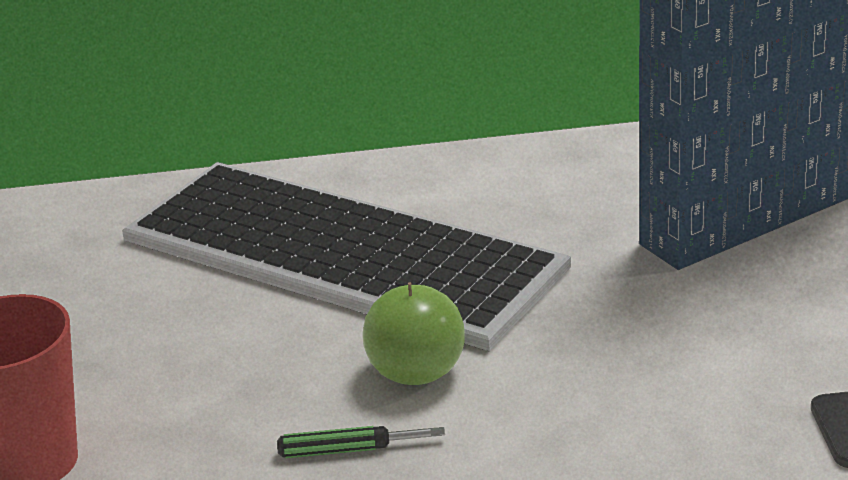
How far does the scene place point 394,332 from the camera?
1.196 metres

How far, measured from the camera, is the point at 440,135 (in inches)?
133.04

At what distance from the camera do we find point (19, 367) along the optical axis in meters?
1.096

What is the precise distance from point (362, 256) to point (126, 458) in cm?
27.5

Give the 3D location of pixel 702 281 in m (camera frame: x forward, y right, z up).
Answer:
(1.328, 0.218, -0.033)

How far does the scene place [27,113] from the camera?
3.583 meters

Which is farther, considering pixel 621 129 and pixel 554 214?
pixel 621 129

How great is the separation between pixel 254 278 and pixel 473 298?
189 mm

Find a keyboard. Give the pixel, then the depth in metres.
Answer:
(346, 248), 1.372 metres

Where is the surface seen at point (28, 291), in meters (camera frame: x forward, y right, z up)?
(1.379, -0.322, -0.042)

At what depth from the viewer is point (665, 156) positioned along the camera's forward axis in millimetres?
1306

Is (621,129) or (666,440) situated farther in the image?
(621,129)

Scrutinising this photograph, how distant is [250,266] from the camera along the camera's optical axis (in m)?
1.365

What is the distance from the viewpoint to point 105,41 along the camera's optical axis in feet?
12.711

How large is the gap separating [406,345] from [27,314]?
0.864 ft

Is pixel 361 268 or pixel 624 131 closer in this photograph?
pixel 361 268

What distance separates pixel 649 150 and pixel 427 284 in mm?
202

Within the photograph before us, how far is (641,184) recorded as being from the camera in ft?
4.420
